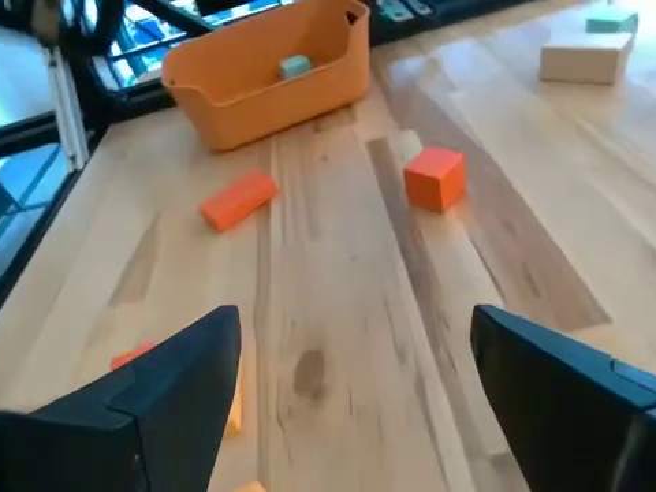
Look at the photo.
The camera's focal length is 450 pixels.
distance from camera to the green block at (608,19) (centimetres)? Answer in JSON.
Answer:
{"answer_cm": 38.1}
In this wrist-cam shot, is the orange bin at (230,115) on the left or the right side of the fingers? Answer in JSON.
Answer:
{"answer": "left"}
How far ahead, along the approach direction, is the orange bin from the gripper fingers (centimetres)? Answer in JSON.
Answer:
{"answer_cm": 33.4}
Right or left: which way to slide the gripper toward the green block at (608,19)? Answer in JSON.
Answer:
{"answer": "right"}
